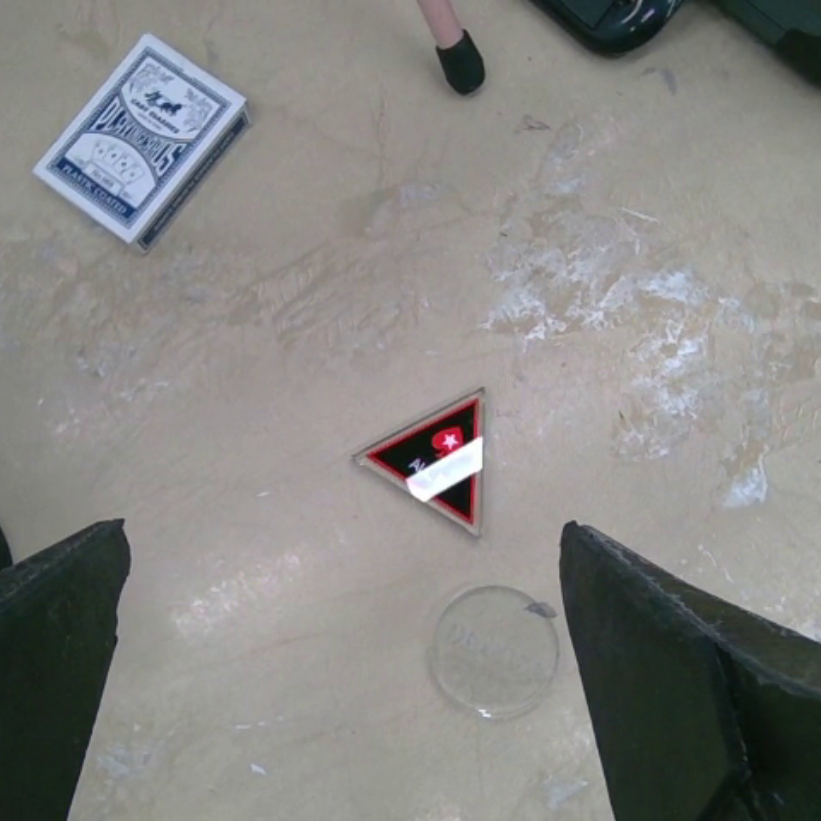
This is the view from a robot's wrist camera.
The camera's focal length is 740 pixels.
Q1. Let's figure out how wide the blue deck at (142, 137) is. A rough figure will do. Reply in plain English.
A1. 9 centimetres wide.

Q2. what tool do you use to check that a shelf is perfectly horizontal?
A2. a spirit level

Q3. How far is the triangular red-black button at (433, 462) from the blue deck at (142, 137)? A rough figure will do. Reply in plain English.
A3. About 21 centimetres, straight-line.

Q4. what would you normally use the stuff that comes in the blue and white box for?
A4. it's normally used for playing card games.

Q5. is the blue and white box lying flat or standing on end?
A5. lying flat

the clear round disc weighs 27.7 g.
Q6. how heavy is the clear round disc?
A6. 27.7 g

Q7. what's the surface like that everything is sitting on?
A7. it's a worn, beige surface with scuffs and whitish patches.

